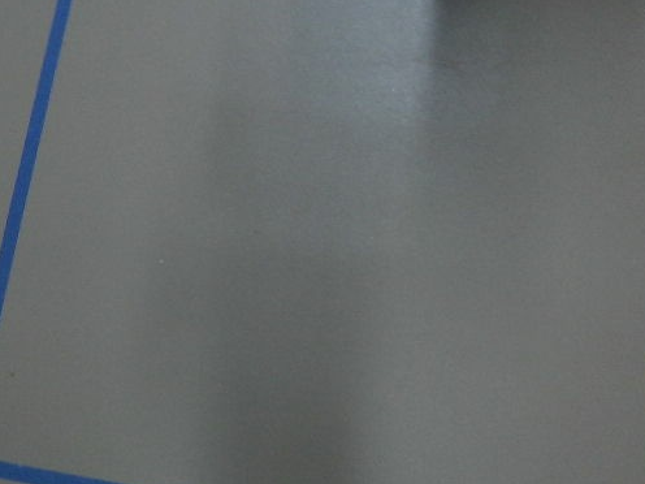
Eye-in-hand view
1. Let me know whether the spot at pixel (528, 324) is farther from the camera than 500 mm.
No
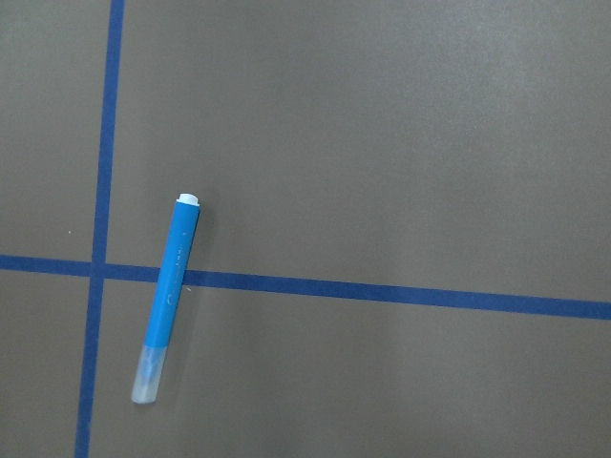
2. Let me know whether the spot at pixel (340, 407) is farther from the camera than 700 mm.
No
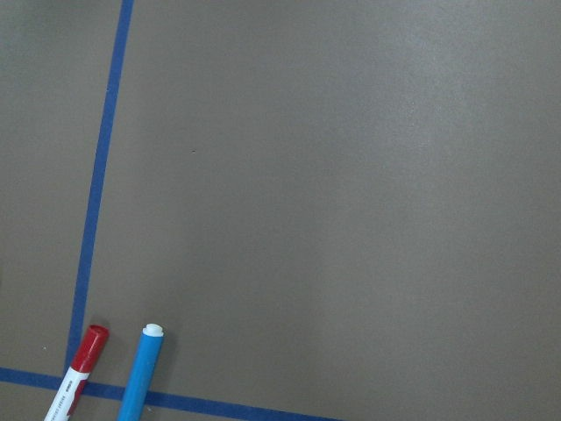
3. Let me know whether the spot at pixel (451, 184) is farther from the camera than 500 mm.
No
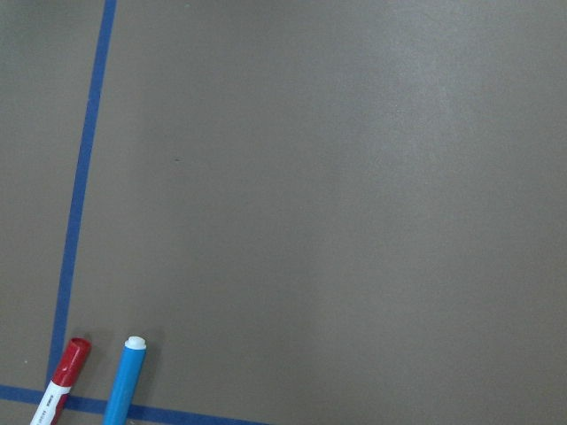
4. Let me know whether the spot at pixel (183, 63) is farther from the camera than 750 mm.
No
